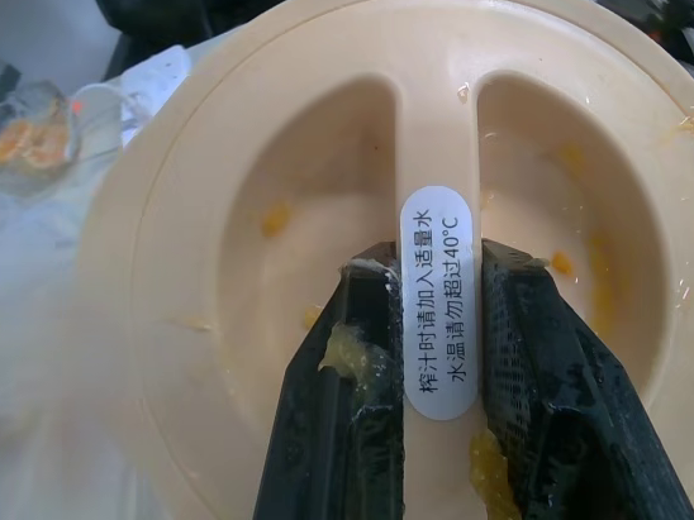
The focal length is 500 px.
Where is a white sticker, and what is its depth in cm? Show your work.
Pixel: (441, 380)
Opposite edges: (435, 186), (442, 419)
Size in the image = sqrt((442 - 435)**2 + (419 - 186)**2) = 233 px
Actual size ~ 4.2 cm
Depth = focal length * actual size / size in the image = 500 * 4.2 / 233 = 9.0 cm
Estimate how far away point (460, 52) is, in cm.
11.1
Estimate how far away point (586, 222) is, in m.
0.12
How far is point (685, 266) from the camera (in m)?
0.10
